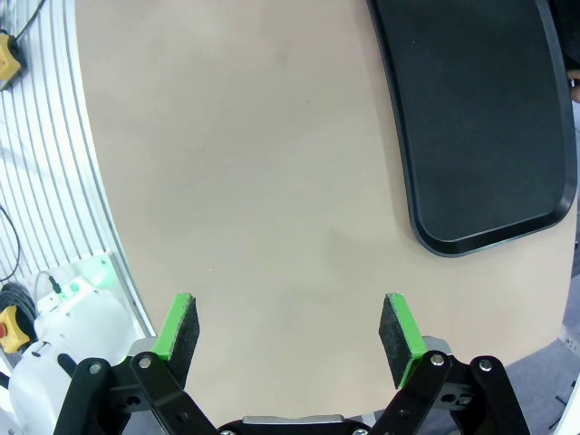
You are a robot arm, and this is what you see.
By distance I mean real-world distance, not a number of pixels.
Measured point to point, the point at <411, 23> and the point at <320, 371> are 42.1 centimetres apart.
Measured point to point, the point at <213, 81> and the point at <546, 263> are 48.6 centimetres apart.
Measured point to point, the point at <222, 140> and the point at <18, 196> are 46.2 centimetres apart.
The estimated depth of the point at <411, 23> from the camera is 27.8 centimetres.
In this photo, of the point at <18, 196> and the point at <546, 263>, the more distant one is the point at <18, 196>.
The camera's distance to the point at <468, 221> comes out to 33.9 centimetres.
